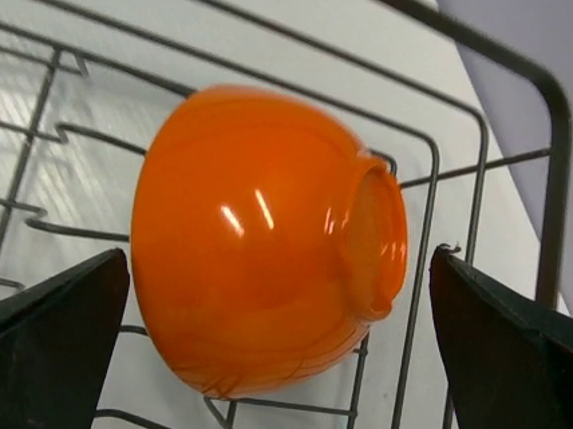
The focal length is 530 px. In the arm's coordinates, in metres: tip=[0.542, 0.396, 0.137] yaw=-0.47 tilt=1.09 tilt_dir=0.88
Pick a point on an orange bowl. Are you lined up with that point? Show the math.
Orange bowl: pixel (267, 242)
Going straight down, the gripper lands at: (275, 264)
Error right in the image ≈ -0.005 m
Error up in the image ≈ 0.005 m
Image right, in the arm's axes = (cos(yaw), sin(yaw)) = (cos(-0.47), sin(-0.47)) = (0.892, -0.453)
Image up, in the arm's axes = (-sin(yaw), cos(yaw)) = (0.453, 0.892)
Move = error right * image right + error up * image up = -0.005 * (0.892, -0.453) + 0.005 * (0.453, 0.892) = (-0.002, 0.007) m
Target = tip + move = (0.542, 0.396) + (-0.002, 0.007) = (0.540, 0.403) m
Distance to move = sqrt((-0.002)^2 + 0.007^2) = 0.007 m
Lined up (within 0.02 m)? 0.007 < 0.02, so yes
